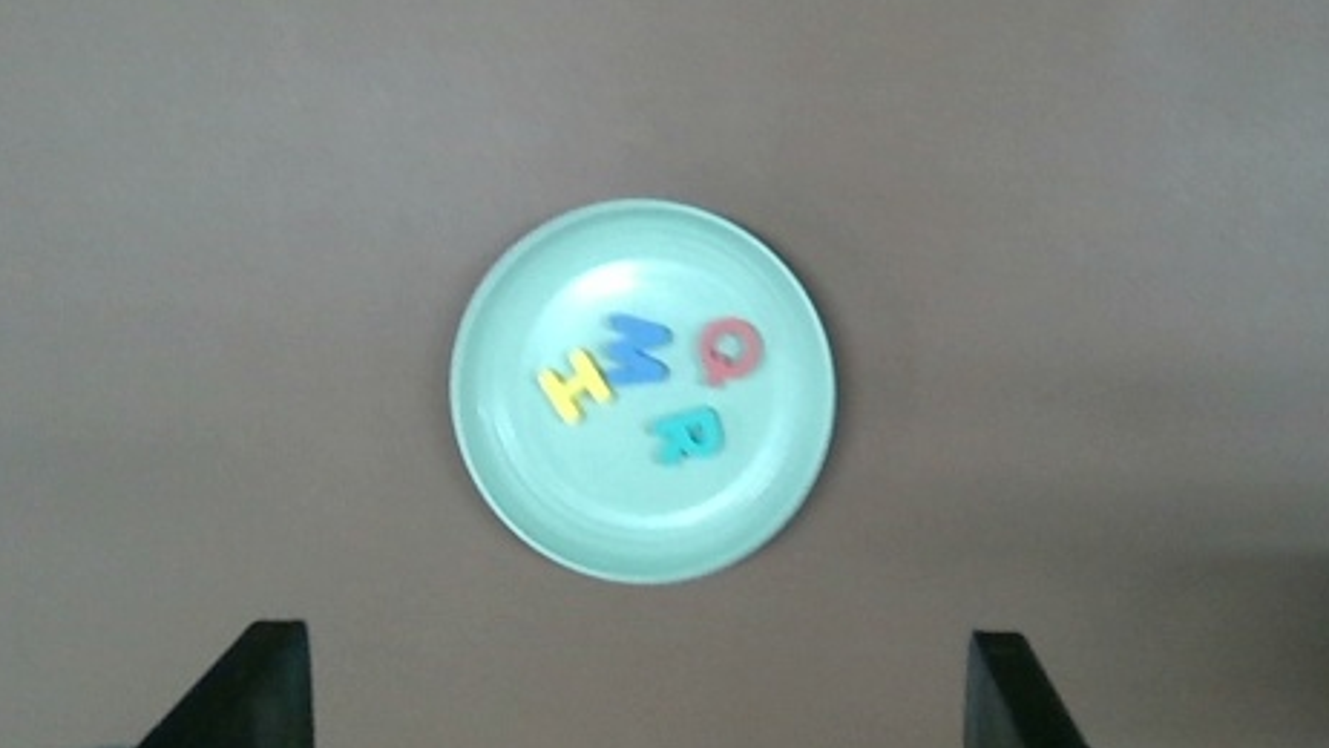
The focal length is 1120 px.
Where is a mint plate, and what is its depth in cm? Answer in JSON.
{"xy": [519, 470], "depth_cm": 59.9}
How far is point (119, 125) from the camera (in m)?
0.616
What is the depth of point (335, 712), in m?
0.617
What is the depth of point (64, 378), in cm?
61.9
